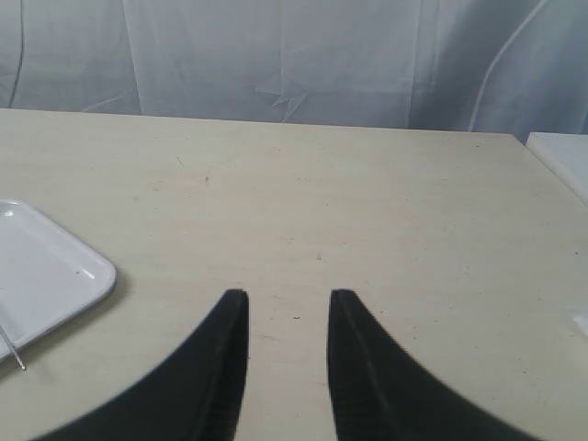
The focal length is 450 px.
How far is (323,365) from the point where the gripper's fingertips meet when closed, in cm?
21.6

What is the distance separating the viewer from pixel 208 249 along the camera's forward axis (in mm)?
418

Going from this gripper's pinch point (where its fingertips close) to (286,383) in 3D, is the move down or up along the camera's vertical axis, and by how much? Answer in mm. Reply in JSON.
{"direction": "down", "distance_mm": 90}

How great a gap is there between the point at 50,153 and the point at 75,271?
23.9cm

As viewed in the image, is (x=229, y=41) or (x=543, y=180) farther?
(x=229, y=41)

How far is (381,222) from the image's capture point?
0.468 meters

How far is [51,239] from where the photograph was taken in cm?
41.5

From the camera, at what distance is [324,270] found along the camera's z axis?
402 millimetres

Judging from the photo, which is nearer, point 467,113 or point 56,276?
point 56,276

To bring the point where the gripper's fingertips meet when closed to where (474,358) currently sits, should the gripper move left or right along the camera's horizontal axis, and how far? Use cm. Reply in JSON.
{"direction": "right", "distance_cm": 13.2}

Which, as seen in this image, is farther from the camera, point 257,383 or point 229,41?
point 229,41

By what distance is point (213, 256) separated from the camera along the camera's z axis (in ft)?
1.345

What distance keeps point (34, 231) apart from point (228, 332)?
40.3 cm

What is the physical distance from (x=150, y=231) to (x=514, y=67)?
0.636 m

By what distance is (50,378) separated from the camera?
0.301 metres

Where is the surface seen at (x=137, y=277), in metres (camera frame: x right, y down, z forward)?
(-0.131, 0.064, 0.383)

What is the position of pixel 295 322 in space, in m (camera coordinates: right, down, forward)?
(0.002, 0.094, 0.350)

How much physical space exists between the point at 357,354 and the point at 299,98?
0.716 m

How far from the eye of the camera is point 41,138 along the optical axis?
0.594 metres

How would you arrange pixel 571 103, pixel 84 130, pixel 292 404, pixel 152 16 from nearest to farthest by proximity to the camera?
pixel 292 404 → pixel 84 130 → pixel 152 16 → pixel 571 103

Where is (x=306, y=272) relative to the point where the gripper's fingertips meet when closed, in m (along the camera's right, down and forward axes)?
(0.013, 0.031, 0.278)

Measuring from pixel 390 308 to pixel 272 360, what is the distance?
107 millimetres

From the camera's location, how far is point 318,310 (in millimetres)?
362

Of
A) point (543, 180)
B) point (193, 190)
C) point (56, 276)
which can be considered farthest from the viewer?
point (543, 180)

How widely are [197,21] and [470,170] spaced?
464 millimetres

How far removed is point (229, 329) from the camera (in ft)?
0.303

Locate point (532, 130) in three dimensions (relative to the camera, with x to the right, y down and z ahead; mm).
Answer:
(421, -126, 803)
